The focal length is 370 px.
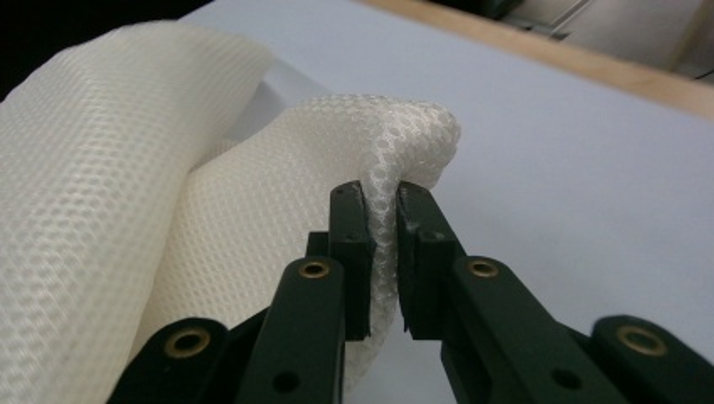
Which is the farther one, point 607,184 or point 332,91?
point 332,91

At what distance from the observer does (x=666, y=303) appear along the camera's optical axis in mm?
183

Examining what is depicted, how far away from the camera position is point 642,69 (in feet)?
1.015

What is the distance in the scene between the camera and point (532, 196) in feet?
0.767

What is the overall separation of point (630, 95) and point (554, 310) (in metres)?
0.193

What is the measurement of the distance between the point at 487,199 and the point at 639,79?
190 millimetres

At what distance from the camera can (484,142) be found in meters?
0.269

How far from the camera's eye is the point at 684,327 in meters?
0.175

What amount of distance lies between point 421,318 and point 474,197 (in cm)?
17.7

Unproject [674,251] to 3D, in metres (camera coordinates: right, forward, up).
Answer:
(0.173, 0.198, -0.027)

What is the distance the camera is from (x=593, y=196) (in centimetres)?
22.7

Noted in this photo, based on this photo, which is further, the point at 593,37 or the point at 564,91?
the point at 593,37

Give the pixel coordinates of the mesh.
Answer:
[396,143]

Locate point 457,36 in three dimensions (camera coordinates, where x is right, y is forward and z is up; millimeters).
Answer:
(100, 362, 164)

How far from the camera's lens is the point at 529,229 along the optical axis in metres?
0.219

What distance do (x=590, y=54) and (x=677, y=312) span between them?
0.248m

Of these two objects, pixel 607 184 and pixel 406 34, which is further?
pixel 406 34

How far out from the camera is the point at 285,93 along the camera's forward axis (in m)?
0.347
